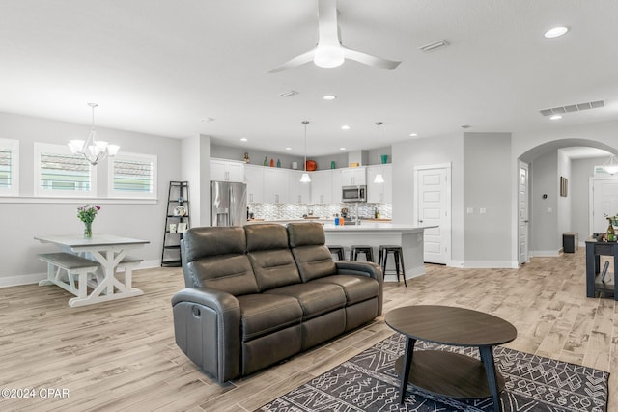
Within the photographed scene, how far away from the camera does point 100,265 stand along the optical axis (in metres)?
4.74

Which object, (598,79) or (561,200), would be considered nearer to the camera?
(598,79)

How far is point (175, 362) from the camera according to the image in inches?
110

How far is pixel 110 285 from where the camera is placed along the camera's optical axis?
4656 mm

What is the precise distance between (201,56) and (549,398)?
3.97 m

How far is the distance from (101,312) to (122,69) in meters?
2.77

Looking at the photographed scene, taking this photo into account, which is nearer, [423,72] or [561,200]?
[423,72]

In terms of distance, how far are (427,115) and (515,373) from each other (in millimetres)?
4202

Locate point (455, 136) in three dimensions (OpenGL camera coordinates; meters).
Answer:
(2.98, 1.42, -7.19)

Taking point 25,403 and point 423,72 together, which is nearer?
point 25,403

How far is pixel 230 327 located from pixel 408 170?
252 inches

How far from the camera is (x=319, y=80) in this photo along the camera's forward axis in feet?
13.8

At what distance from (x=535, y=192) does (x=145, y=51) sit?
9.23 metres

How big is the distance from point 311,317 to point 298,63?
201cm

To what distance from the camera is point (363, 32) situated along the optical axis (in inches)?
121

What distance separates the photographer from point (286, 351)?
2717 mm

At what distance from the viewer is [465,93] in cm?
465

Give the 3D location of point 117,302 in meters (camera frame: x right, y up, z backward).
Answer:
(-2.48, -1.25, -4.56)

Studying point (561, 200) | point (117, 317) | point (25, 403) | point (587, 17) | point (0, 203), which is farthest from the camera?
point (561, 200)

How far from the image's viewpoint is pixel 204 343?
2498 millimetres

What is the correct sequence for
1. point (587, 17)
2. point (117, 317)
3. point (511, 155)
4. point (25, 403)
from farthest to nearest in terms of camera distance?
point (511, 155) > point (117, 317) > point (587, 17) > point (25, 403)

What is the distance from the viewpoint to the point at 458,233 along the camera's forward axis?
715 cm

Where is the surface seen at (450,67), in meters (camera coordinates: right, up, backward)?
(1.52, 1.49, -3.79)
